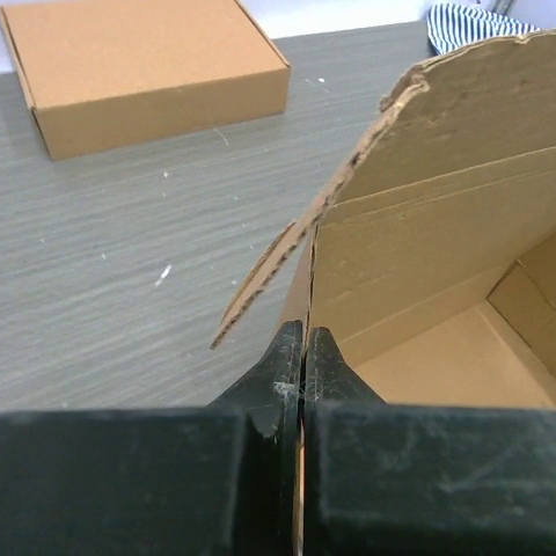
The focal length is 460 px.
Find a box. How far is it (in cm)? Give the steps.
Location: (116, 72)
Endpoints: (22, 84), (263, 33)
Apparent size = √((263 - 22)² + (84 - 33)²) = 246 px
Physical size ≈ 25.9 cm
Depth = focal length × physical size / apparent size = 460 × 25.9 / 246 = 48.4 cm
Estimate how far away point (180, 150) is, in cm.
48.2
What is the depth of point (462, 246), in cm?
25.5
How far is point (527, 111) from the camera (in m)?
0.144
